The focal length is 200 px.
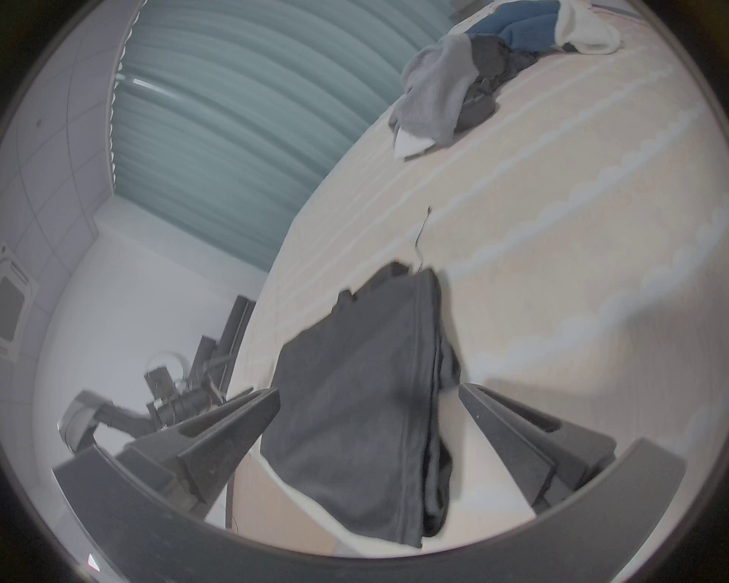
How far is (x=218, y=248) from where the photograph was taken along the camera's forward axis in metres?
2.185

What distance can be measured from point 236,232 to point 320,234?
2.040 metres

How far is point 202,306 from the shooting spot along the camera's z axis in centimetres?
214.0

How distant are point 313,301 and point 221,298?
106.37 inches

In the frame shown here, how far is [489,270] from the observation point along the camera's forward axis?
0.124 metres

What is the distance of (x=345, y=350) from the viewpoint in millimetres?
194

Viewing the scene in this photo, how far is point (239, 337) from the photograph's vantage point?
2.085m

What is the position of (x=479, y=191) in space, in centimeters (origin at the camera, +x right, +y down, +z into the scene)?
(10.8, -9.4, 15.6)

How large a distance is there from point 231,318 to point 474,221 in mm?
2617

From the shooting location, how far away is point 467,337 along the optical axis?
119mm

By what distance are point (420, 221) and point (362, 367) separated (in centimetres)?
16.2

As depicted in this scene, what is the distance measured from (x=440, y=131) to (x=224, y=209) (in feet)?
7.464

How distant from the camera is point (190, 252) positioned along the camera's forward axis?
6.329 ft

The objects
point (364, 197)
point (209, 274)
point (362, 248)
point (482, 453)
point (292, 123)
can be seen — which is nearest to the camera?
point (482, 453)

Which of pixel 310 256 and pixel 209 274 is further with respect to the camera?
pixel 209 274

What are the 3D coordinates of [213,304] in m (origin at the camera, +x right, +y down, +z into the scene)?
(-2.024, 0.169, 2.254)

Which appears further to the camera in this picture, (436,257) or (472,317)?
(436,257)

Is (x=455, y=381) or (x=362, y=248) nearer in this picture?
(x=455, y=381)

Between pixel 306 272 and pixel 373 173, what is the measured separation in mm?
284

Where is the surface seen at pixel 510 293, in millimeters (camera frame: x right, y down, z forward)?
(92, 1, 106)

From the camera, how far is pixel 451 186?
0.189 metres

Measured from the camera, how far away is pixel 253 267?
8.123 ft

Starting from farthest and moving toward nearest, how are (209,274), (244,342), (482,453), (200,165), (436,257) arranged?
(209,274)
(200,165)
(244,342)
(436,257)
(482,453)
